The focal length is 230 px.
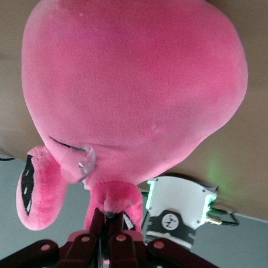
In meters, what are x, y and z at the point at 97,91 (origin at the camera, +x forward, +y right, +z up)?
(0.138, -0.022, 0.026)

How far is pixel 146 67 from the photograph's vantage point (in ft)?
0.453

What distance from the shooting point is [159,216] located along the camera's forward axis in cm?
55.5

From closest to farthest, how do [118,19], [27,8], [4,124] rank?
[118,19], [27,8], [4,124]

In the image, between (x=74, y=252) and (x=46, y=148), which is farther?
(x=46, y=148)

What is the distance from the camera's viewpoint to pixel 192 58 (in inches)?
5.56

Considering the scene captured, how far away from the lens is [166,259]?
9.9 centimetres

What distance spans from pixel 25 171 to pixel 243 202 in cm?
59.1

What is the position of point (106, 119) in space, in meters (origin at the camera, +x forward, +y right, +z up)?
(0.142, -0.017, 0.009)

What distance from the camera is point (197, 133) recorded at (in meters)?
0.158

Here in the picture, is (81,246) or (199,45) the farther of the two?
(199,45)

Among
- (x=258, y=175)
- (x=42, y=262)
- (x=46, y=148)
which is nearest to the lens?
(x=42, y=262)

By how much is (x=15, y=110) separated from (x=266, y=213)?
0.702 meters

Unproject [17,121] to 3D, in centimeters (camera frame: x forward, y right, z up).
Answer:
(59.7, -31.5, 3.5)

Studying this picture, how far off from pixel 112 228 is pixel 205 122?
91 millimetres

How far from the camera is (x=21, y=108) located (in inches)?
20.42

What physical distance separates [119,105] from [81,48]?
0.040 m

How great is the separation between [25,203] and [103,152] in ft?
0.263

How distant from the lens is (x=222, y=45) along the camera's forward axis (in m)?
0.147

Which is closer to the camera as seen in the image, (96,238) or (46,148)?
(96,238)

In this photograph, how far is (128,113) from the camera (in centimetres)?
14.1

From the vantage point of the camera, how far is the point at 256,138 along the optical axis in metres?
0.355

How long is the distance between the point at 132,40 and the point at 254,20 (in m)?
0.139
